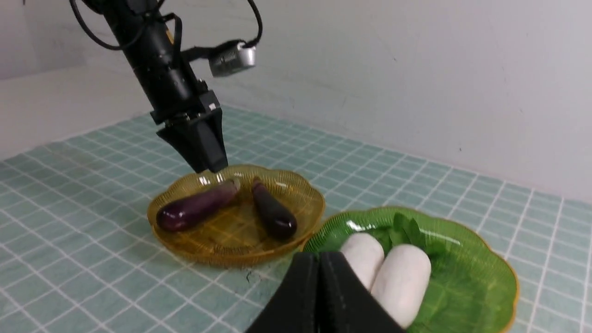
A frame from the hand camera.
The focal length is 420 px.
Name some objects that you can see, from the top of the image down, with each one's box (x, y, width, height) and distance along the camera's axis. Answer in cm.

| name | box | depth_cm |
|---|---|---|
| brown plate | [147, 165, 178, 102] | 63.6 |
| purple eggplant | [252, 178, 45, 62] | 59.5 |
| green plate | [302, 207, 217, 126] | 53.6 |
| white radish | [340, 233, 44, 58] | 50.9 |
| white radish | [371, 244, 61, 85] | 46.6 |

